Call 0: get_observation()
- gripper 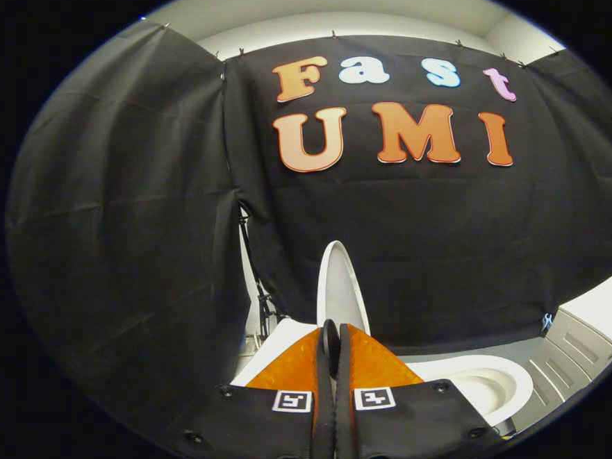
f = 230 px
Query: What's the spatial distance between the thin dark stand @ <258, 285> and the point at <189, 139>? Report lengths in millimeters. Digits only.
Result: 997
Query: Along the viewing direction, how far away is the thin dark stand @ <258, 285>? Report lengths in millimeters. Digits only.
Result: 1325
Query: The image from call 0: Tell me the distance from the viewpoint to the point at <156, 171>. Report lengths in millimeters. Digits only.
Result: 734
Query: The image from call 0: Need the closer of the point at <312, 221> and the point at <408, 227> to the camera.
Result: point at <408, 227>
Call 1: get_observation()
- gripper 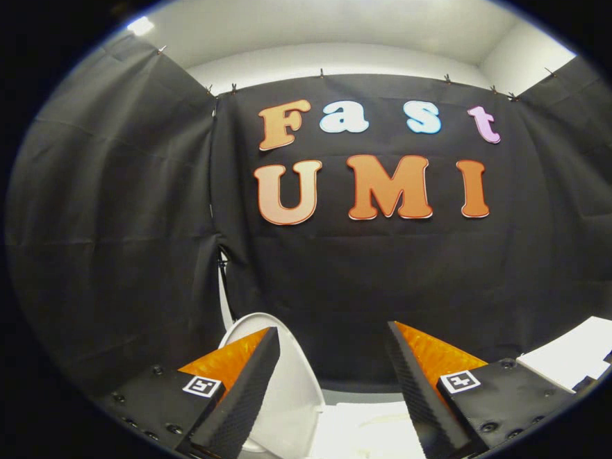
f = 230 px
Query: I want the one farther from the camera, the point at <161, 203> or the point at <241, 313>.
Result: point at <241, 313>
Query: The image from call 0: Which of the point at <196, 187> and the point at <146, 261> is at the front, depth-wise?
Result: point at <146, 261>
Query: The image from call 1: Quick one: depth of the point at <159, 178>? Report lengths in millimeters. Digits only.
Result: 892
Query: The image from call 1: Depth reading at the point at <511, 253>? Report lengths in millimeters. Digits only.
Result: 793
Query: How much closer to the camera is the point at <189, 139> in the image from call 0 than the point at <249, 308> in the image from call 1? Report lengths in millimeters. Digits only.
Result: 391
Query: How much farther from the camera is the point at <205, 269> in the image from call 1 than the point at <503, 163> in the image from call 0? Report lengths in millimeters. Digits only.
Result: 371
